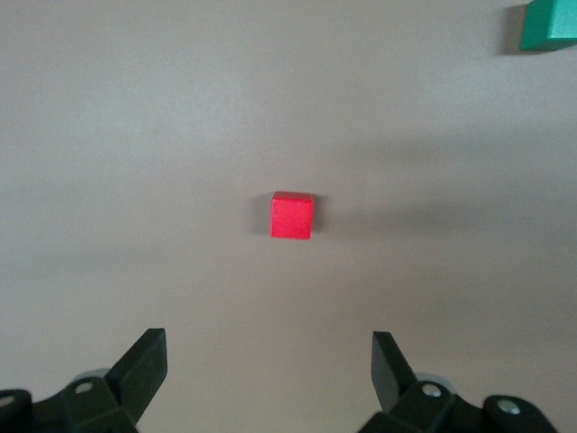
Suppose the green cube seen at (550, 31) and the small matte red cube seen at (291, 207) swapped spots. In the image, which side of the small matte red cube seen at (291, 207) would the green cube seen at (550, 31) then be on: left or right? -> Left
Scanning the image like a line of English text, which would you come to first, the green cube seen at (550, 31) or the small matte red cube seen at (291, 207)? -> The small matte red cube
